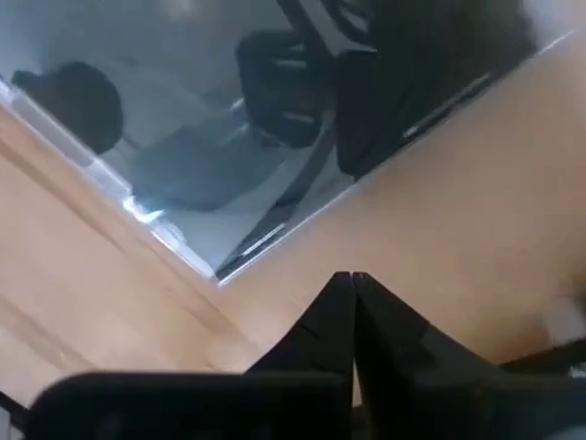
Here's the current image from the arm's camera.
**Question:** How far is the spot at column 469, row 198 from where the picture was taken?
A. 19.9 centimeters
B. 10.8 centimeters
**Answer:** B.

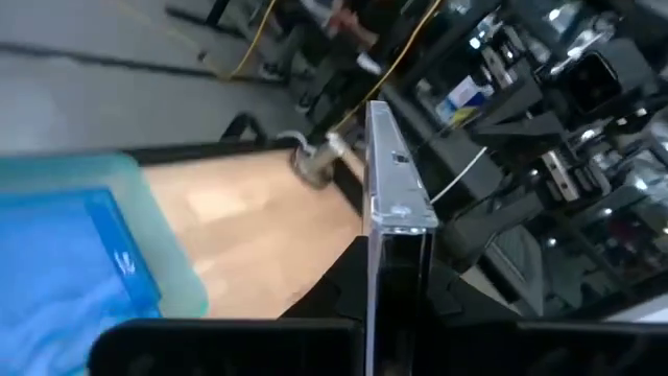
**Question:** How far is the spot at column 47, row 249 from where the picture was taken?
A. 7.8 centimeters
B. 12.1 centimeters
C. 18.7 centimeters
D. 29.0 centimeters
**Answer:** D.

